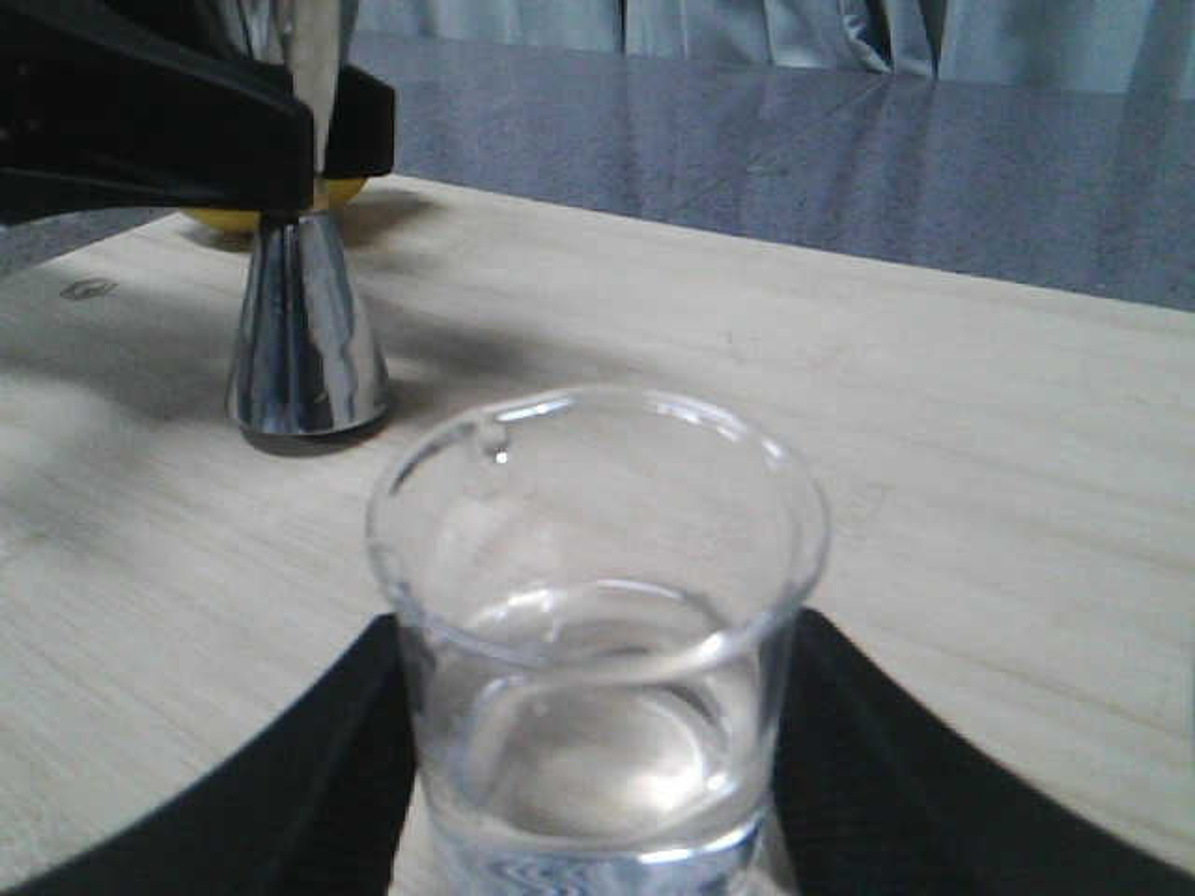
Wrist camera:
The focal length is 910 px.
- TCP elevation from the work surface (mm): 29
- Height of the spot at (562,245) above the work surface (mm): 0
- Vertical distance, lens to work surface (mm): 119
